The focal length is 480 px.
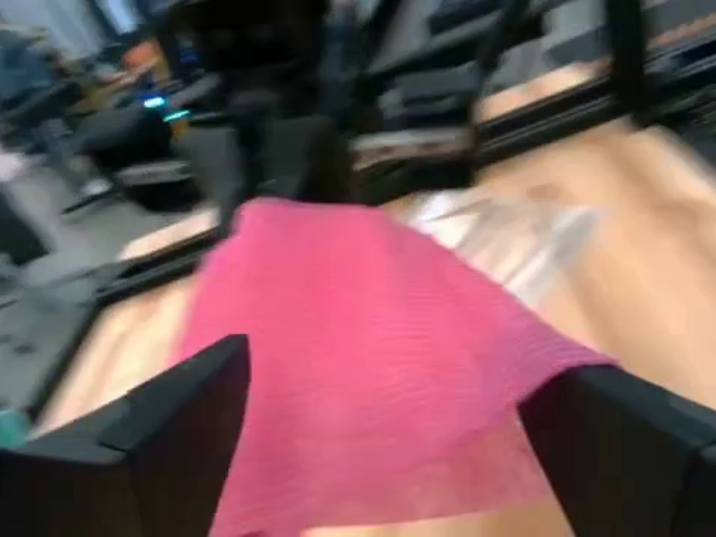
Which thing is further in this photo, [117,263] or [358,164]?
[117,263]

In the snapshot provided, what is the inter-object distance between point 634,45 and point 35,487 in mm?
582

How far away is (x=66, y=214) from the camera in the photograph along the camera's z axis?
4.091 metres

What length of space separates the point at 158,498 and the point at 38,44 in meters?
4.755

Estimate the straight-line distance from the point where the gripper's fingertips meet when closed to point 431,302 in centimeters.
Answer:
1.7

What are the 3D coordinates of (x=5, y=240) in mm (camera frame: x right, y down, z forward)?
(-1855, -145, 2446)

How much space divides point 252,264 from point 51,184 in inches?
183.05

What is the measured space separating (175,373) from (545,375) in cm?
6.6

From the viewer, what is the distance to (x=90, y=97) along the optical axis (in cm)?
391.4

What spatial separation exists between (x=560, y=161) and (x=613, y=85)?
0.097m

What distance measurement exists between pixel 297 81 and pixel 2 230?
2875 mm

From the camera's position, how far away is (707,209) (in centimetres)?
38.8

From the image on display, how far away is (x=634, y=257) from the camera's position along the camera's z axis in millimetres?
383

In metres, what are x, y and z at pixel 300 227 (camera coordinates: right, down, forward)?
(-0.017, -0.012, 0.140)

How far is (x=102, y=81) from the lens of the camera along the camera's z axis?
407.5 cm

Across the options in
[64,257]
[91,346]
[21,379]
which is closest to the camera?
[91,346]

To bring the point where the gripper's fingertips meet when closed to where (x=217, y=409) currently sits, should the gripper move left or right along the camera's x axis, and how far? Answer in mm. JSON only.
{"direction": "left", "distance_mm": 30}

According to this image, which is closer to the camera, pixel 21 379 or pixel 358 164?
pixel 358 164

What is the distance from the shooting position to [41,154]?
12.680ft

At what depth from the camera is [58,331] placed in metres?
2.689

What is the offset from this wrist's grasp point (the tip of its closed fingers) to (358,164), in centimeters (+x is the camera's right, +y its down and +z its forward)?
(-0.6, -6.5, 10.2)

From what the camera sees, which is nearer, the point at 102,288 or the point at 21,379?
the point at 102,288

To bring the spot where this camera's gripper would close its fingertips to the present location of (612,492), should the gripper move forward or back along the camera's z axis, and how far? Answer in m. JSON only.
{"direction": "back", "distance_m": 0.036}

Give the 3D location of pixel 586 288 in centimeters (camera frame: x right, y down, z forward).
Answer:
(17.6, 1.6, 37.8)

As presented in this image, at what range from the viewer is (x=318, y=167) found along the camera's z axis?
19.9 centimetres

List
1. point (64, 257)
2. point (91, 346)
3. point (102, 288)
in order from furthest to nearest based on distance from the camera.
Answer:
point (64, 257), point (102, 288), point (91, 346)

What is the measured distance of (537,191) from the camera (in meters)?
0.490
